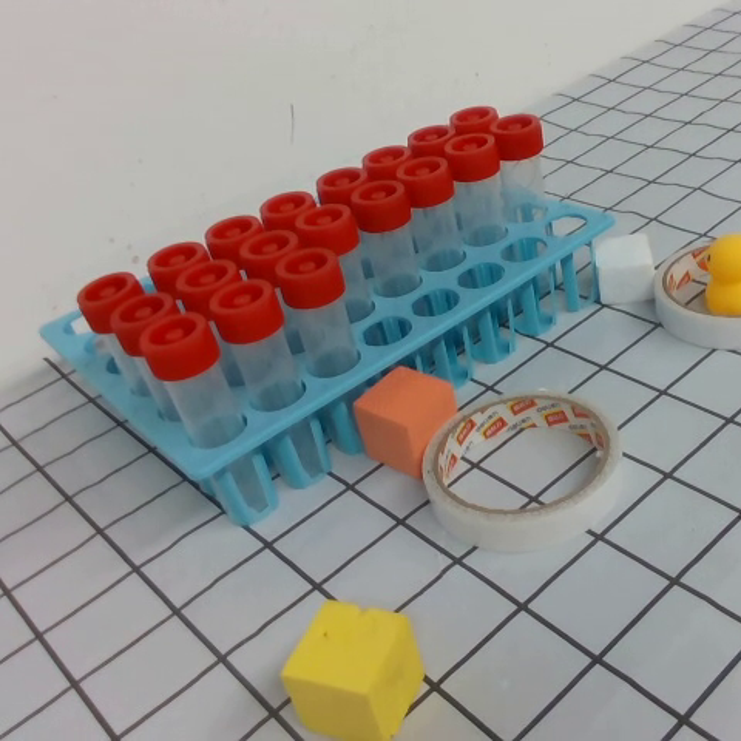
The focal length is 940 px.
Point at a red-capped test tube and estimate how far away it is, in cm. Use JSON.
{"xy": [426, 178], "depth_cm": 47.7}
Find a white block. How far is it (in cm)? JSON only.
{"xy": [625, 269], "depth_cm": 54.1}
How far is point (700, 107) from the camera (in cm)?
78.3
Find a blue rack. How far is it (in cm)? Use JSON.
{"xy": [460, 317], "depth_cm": 47.5}
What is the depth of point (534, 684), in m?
0.348
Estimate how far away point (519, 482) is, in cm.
44.0
